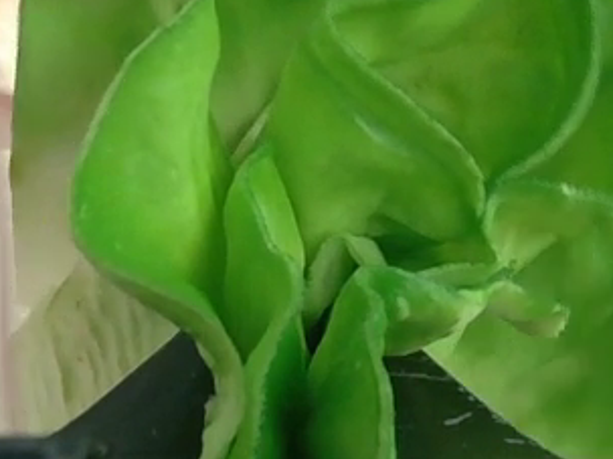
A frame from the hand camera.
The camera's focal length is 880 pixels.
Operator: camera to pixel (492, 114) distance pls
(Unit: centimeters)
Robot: 11.5
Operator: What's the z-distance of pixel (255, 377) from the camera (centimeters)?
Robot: 8.1
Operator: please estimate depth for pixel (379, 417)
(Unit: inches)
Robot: 3.1
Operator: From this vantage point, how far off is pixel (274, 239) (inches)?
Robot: 3.8
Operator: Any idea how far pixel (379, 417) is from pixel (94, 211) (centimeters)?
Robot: 3.3
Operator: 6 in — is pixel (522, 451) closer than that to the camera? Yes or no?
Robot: yes
